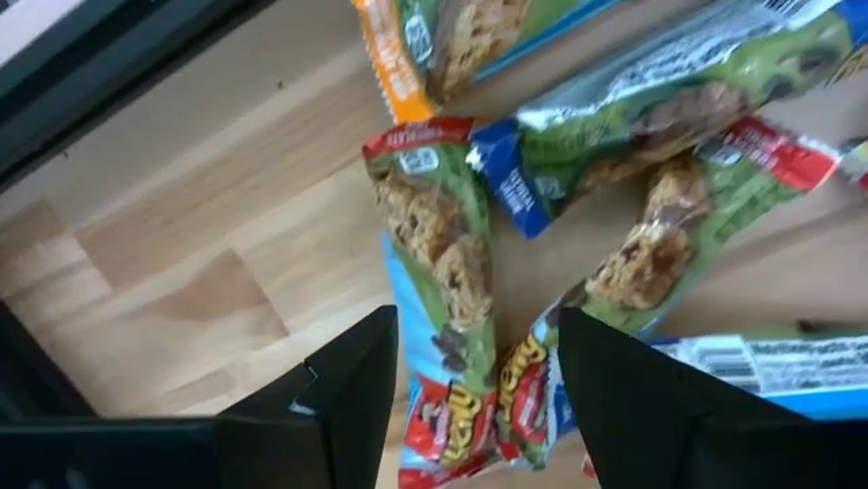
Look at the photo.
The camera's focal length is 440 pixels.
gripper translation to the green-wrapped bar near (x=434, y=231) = 1 cm left; 2 cm up; 2 cm forward
